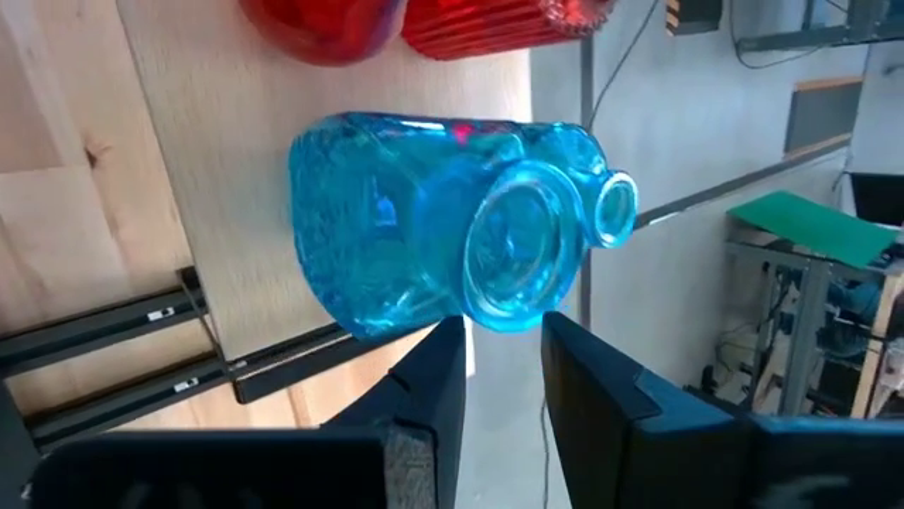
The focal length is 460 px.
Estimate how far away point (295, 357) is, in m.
0.192
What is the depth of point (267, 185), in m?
0.195
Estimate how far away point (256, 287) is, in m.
0.201
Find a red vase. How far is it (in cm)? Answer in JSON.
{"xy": [331, 33], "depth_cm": 16.1}
